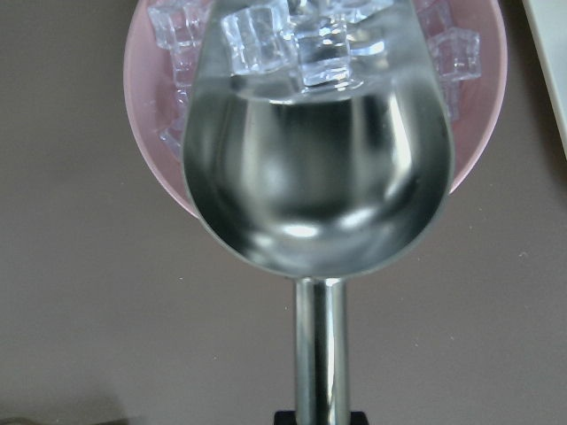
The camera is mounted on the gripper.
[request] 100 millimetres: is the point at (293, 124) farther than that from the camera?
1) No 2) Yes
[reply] 2
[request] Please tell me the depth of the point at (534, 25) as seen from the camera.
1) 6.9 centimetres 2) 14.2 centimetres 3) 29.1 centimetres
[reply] 3
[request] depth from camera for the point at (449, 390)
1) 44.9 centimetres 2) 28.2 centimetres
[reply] 2
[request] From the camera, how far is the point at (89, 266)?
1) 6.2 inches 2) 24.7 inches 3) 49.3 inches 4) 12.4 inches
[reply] 4
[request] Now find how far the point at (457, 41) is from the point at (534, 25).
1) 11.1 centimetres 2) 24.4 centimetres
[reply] 1
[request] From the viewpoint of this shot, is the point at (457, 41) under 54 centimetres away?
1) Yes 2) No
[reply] 1
